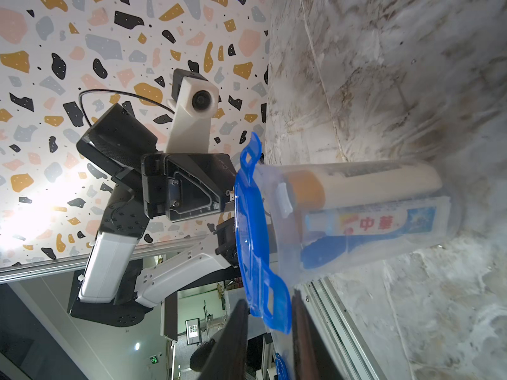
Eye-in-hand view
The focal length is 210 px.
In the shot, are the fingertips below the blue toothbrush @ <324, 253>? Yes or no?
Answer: yes
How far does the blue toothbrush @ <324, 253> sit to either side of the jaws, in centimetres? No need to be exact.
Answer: right: 3 centimetres
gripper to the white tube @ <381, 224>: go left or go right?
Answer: right
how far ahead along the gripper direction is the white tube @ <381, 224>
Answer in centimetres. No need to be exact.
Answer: 6 centimetres
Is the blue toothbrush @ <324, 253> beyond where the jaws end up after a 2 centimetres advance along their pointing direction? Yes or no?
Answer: yes
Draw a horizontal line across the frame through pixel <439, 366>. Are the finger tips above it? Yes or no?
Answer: yes
